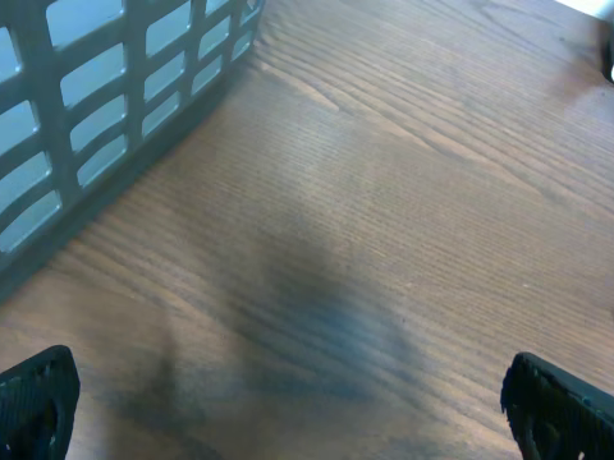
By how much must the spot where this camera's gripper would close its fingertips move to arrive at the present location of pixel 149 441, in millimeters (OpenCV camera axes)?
(-60, 50, 66)

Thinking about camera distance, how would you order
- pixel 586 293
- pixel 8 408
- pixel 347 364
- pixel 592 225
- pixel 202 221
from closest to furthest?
pixel 8 408, pixel 347 364, pixel 202 221, pixel 586 293, pixel 592 225

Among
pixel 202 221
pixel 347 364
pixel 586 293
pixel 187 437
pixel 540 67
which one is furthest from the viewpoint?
pixel 540 67

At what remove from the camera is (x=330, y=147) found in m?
0.271

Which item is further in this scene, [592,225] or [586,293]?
[592,225]

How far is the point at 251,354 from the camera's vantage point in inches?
7.45

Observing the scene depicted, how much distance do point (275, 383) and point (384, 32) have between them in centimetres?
31.0

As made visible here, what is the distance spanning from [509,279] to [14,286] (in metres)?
0.259

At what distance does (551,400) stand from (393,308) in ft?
0.469

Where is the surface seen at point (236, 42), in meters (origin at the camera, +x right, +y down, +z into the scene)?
(-0.038, -0.101, 0.222)

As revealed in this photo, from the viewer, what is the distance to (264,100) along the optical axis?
279mm

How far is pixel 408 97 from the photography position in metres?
0.321

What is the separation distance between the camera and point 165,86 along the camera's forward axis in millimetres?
181

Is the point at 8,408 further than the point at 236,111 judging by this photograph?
No

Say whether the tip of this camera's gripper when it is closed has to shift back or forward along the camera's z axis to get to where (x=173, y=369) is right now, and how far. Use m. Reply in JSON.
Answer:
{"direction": "forward", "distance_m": 0.082}

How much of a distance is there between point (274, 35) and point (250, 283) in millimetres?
210

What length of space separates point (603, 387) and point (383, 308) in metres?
0.131

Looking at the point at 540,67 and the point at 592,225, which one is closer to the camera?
the point at 592,225

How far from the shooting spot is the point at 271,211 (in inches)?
9.19

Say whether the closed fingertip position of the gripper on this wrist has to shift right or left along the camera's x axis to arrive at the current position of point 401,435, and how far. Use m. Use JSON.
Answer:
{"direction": "right", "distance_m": 0.045}

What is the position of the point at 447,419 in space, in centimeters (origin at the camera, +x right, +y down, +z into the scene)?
(6.6, 9.0, 19.6)

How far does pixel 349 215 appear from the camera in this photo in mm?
246

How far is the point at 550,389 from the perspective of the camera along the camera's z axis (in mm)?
79

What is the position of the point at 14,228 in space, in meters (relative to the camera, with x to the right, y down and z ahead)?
(-0.100, -0.001, 0.140)

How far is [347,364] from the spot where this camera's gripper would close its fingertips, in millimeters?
109

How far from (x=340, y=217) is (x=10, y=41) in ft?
0.571

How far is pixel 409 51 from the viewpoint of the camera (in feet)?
1.166
